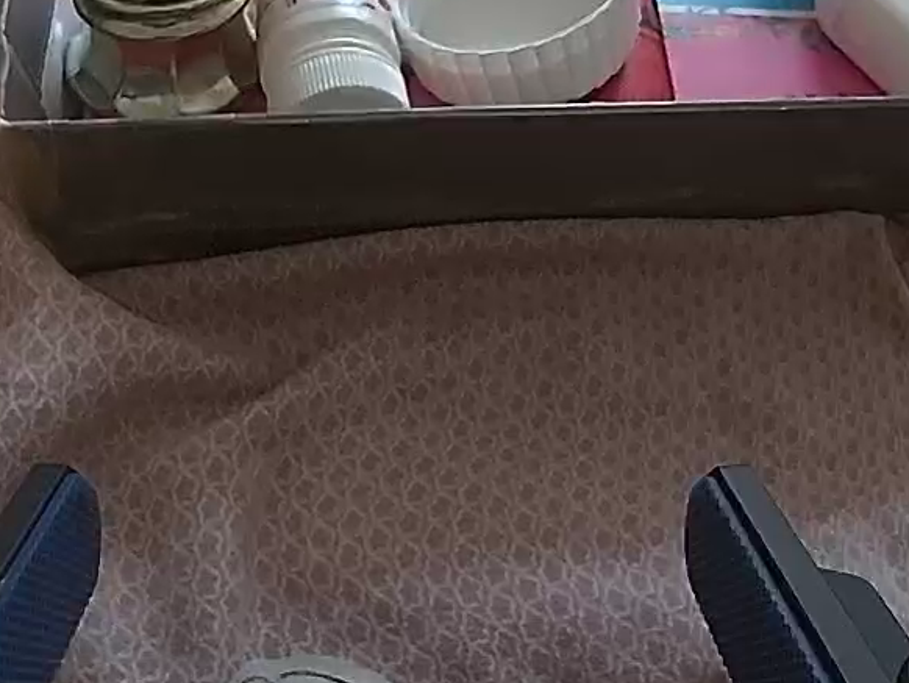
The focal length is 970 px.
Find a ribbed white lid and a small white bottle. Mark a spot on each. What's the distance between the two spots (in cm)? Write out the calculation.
Ribbed white lid: pixel (517, 3), depth ≈ 19.0 cm
Small white bottle: pixel (324, 21), depth ≈ 17.1 cm
Difference in the image plane ≈ 3.8 cm
Depth difference = 19.0 - 17.1 = 1.9 cm
Distance = √(difference in the image plane² + depth difference²) = √(3.8² + 1.9²) = 4.2 cm
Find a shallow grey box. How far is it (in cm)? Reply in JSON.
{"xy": [619, 177], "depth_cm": 17.0}
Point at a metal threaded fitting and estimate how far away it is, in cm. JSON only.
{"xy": [158, 13], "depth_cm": 16.9}
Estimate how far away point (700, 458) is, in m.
0.159
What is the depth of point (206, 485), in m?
0.147
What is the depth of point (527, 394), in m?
0.164
